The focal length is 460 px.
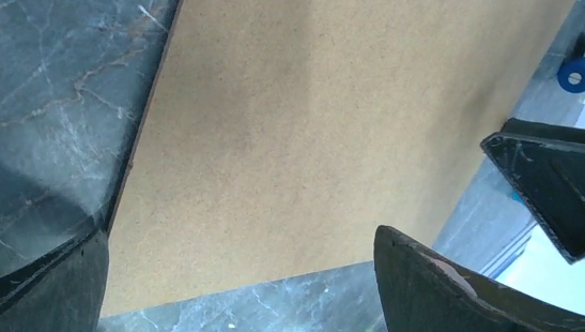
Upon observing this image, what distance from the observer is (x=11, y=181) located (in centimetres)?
11.7

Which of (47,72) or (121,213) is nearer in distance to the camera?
(47,72)

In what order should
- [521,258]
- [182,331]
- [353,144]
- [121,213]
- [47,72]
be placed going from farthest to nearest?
[521,258], [353,144], [182,331], [121,213], [47,72]

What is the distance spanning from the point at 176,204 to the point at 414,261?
0.291 ft

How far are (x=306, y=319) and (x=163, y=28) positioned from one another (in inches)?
8.79

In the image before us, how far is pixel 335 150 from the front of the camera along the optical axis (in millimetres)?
220

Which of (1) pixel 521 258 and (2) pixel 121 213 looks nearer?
(2) pixel 121 213

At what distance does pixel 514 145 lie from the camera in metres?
0.277

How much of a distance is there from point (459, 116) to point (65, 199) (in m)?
0.242

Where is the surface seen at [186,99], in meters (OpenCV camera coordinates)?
(-0.034, -0.021, 0.145)

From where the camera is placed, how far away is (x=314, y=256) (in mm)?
261

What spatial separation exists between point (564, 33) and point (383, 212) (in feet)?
0.648

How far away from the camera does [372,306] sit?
37.3cm

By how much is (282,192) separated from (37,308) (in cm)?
12.9

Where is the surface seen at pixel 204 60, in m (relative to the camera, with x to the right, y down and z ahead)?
(-0.028, -0.033, 0.143)

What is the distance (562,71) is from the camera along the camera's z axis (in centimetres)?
39.3

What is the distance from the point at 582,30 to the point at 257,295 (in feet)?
1.071

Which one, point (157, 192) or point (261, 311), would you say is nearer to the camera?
point (157, 192)

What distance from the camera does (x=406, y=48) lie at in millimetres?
219

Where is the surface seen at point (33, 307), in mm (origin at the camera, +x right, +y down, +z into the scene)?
(-52, 28, 87)

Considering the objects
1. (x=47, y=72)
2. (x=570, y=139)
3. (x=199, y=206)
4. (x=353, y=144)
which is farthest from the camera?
(x=570, y=139)

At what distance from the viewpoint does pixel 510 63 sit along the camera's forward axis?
1.029ft

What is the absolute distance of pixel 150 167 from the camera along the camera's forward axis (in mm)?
148
